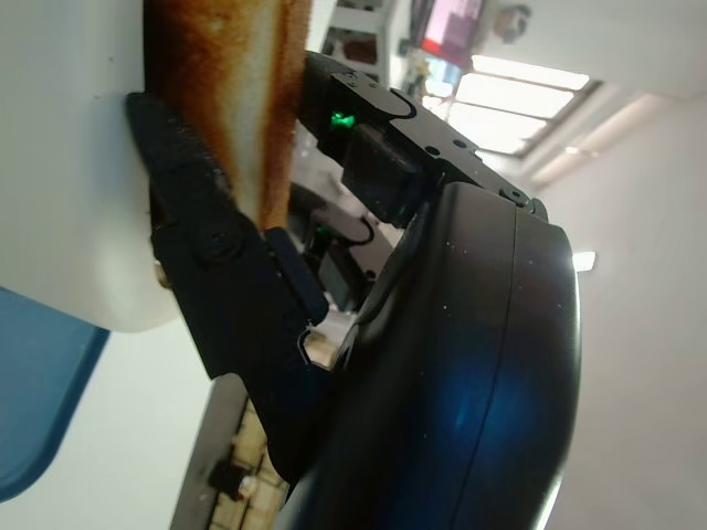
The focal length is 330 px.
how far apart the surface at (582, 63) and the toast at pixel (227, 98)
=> 3.73 m
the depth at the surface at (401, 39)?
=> 1.31 m
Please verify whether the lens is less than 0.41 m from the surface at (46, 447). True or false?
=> True
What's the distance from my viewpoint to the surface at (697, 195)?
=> 2.26 m
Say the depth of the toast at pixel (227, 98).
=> 0.10 m
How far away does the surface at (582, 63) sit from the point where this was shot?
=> 2.76 m
